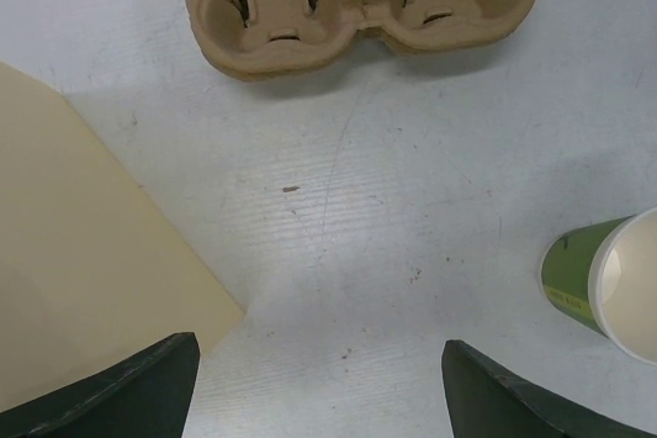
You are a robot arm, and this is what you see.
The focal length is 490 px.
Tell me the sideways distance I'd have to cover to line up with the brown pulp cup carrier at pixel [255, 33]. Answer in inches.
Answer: The horizontal offset in the image from the tool tip to the brown pulp cup carrier at pixel [255, 33] is 2.0 in to the left.
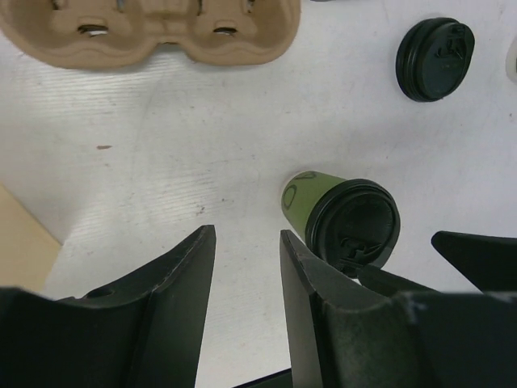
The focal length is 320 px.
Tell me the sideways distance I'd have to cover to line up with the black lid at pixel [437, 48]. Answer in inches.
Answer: The horizontal offset in the image from the tool tip to the black lid at pixel [437, 48] is 7.8 in to the right.
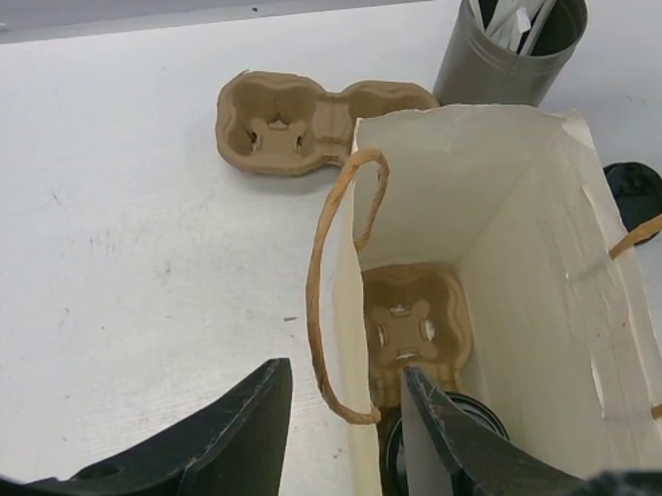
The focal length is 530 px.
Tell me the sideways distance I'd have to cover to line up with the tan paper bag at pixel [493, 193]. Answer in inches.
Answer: The horizontal offset in the image from the tool tip to the tan paper bag at pixel [493, 193] is 3.4 in to the right.
